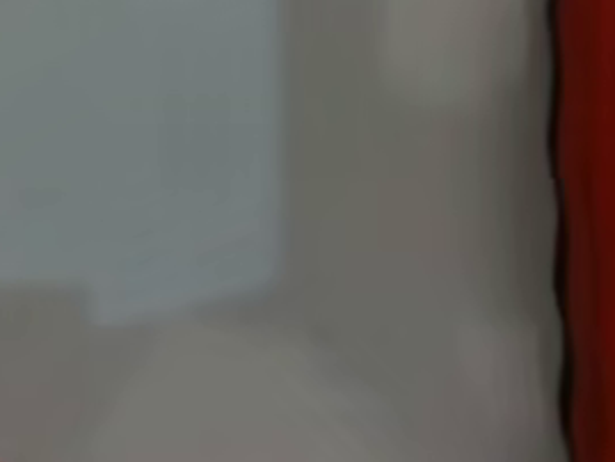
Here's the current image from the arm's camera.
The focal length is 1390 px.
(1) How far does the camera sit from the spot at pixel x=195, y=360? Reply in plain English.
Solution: The estimated depth of the spot at pixel x=195, y=360 from the camera is 17.7cm.
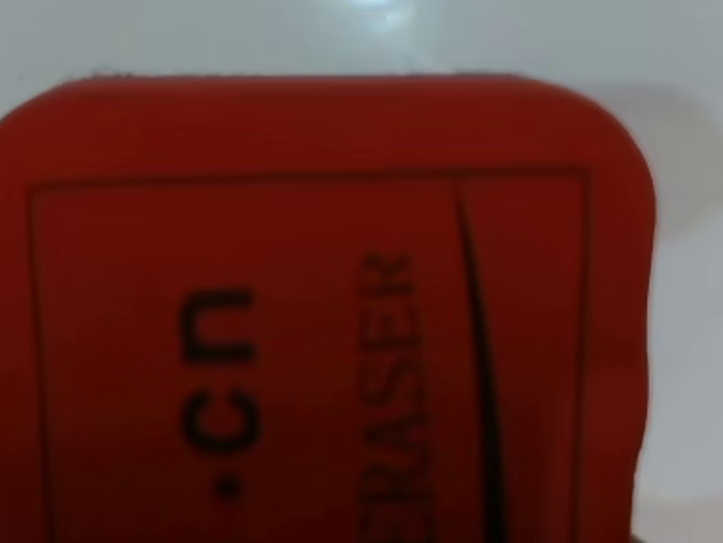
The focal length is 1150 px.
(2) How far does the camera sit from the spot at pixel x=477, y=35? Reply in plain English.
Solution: The estimated depth of the spot at pixel x=477, y=35 from the camera is 18.6cm.
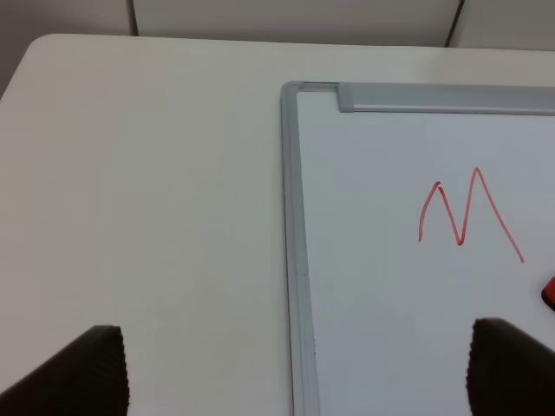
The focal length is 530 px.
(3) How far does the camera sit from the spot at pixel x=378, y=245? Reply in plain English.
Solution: The estimated depth of the spot at pixel x=378, y=245 from the camera is 43.8cm.
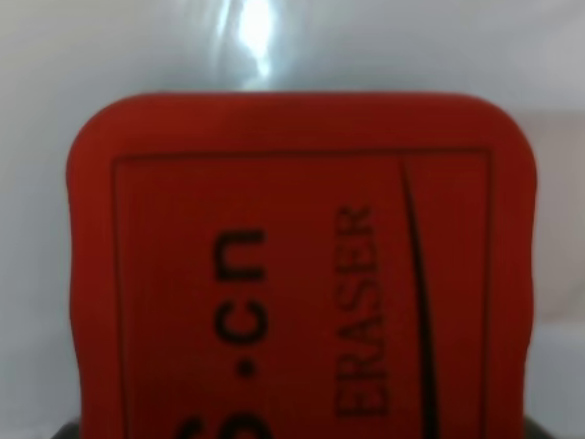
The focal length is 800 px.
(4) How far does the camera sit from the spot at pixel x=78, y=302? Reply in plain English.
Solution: The estimated depth of the spot at pixel x=78, y=302 from the camera is 8.2cm.
